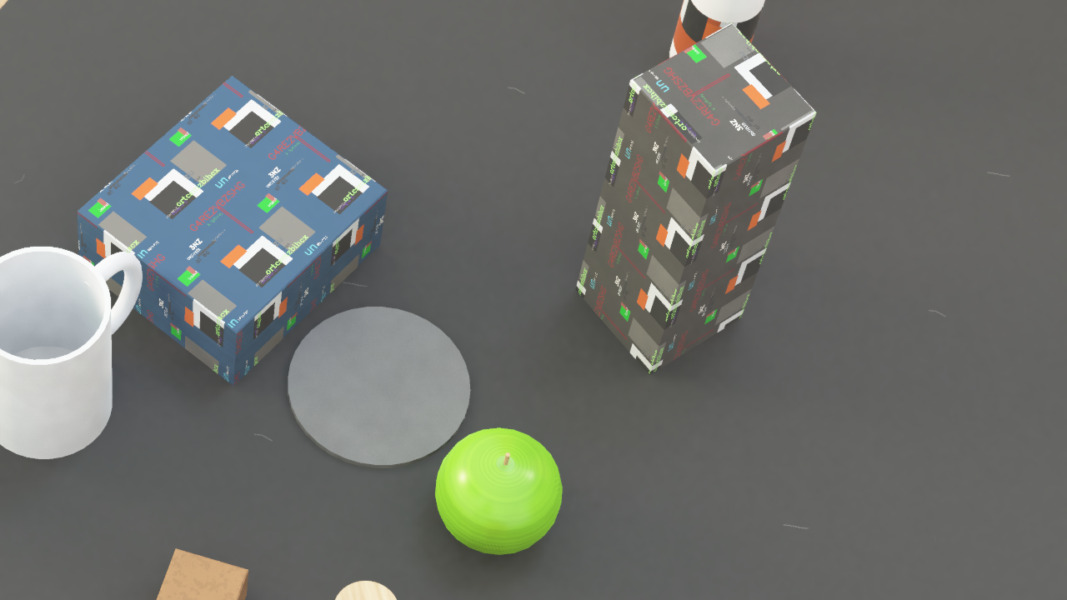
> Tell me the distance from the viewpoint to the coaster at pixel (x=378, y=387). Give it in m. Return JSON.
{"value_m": 1.53}
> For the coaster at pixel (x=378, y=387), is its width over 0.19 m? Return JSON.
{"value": false}
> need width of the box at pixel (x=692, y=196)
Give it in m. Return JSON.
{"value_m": 0.10}
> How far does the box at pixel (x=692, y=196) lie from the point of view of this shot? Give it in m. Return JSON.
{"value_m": 1.41}
